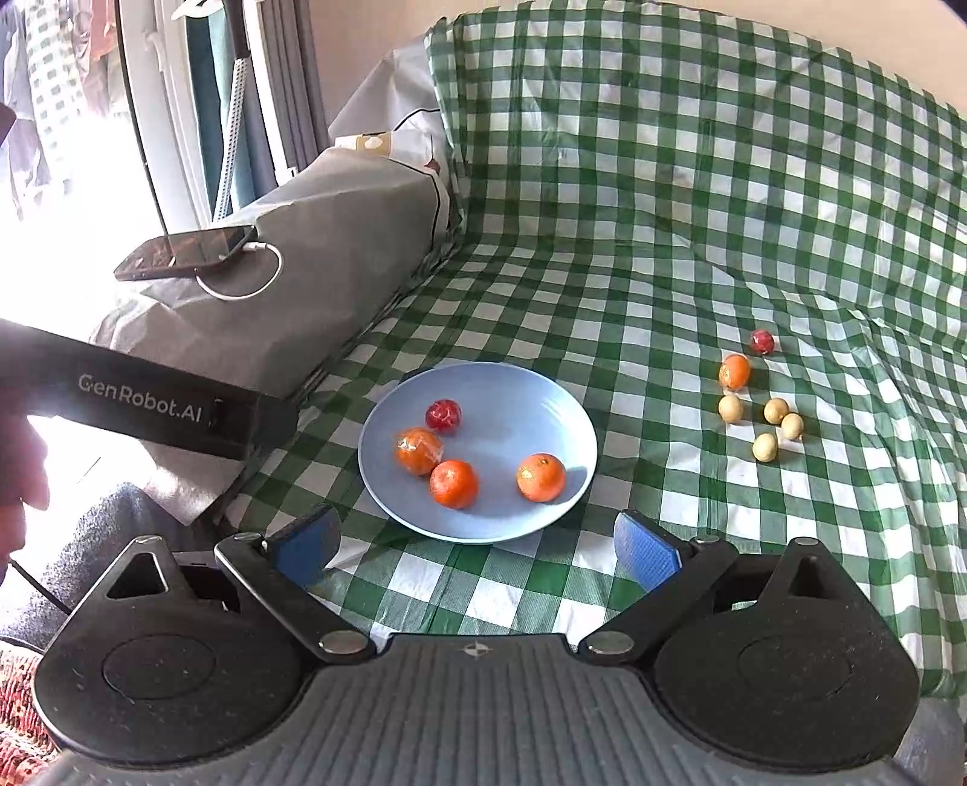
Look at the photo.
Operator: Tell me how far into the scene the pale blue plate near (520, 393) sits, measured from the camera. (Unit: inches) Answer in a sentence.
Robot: From the lens, the pale blue plate near (520, 393) is about 16.7 inches away.
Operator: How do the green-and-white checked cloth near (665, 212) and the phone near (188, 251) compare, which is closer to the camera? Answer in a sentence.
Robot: Measured from the camera, the closer of the green-and-white checked cloth near (665, 212) and the phone near (188, 251) is the phone.
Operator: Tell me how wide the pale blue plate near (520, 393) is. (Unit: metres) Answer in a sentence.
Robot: Measured across, the pale blue plate near (520, 393) comes to 0.194 metres.
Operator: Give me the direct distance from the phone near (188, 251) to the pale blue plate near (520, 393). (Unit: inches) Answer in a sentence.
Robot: The distance of the phone near (188, 251) from the pale blue plate near (520, 393) is about 14.2 inches.
